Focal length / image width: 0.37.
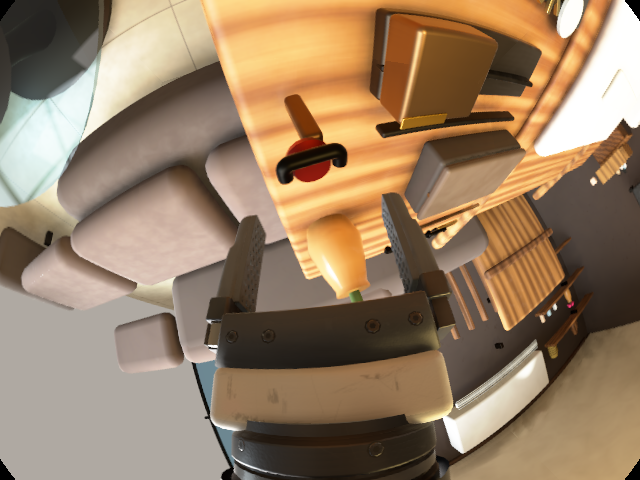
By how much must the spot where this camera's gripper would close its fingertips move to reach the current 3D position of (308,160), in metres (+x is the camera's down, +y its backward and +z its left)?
(-0.031, 0.001, 0.007)

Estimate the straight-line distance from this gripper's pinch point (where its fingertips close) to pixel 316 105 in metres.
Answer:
0.13

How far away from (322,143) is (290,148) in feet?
0.07

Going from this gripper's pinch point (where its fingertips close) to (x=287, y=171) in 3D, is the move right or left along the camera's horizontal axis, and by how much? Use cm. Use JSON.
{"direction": "left", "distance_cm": 1.9}

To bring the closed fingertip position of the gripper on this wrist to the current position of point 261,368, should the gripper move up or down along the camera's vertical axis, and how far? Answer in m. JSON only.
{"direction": "down", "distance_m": 0.051}

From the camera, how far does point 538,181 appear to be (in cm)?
73.0

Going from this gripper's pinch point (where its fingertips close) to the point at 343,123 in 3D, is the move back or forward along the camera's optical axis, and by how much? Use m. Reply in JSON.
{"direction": "forward", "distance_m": 0.096}

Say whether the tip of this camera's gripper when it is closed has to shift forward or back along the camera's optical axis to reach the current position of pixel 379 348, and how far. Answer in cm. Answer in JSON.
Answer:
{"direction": "back", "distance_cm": 7.1}

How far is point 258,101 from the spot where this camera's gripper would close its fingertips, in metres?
0.12

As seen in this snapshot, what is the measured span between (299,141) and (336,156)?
0.03 m

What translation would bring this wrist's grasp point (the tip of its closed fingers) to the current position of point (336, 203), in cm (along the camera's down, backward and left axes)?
(-4.4, -23.9, -2.6)

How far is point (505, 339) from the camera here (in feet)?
6.44

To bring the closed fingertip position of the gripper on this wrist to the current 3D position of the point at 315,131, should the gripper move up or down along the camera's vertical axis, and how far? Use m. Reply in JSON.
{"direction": "up", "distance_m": 0.055}

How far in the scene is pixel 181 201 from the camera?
0.53 m

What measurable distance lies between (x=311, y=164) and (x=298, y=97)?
2.87 inches

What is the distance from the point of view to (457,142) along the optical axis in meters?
0.28

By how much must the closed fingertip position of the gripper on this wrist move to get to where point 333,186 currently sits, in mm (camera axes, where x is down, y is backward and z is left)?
(-62, -195, -19)

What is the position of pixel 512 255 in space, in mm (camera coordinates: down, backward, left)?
(105, -1207, -1305)

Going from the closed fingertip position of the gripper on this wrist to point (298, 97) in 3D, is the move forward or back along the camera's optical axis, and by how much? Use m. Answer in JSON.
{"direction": "forward", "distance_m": 0.028}

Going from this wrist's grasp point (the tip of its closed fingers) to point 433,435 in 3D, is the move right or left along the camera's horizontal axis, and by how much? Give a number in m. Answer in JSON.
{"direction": "right", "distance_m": 0.030}
